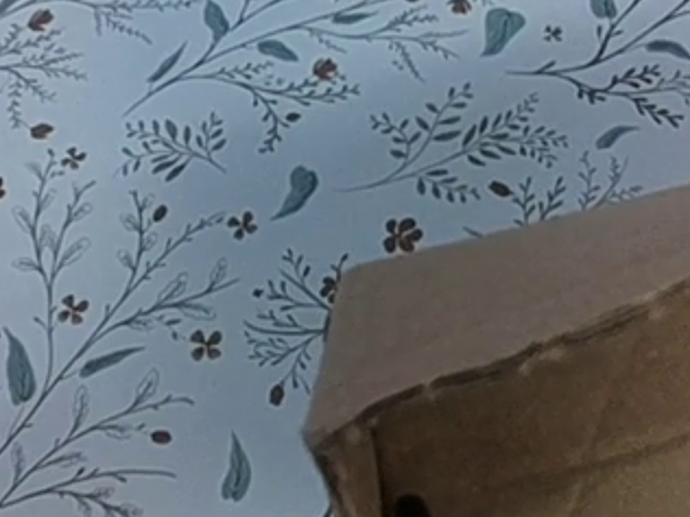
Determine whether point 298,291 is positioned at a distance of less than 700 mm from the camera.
yes
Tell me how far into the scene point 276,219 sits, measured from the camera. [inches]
It's roughly 12.6 in from the lens.
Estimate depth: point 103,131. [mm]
Roughly 343 mm.
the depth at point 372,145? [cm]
33.1 cm, roughly.
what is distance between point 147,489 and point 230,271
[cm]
Around 9.7 cm.
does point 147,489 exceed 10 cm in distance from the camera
yes
